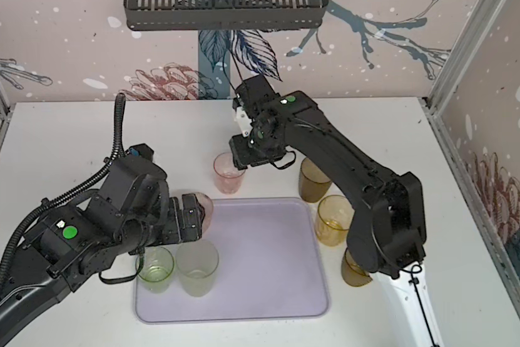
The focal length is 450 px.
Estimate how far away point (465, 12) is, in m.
1.060
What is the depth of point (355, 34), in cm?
111.7
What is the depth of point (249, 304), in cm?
88.4
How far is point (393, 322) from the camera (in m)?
0.651
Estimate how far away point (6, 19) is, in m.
1.074
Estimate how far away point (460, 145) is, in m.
1.170
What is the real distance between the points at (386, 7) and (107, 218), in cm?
86.0
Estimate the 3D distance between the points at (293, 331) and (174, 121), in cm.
61.2
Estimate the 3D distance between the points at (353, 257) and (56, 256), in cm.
41.6
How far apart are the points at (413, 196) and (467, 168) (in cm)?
65.1
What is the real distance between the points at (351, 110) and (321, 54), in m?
0.181
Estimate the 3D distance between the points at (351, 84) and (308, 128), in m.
0.589
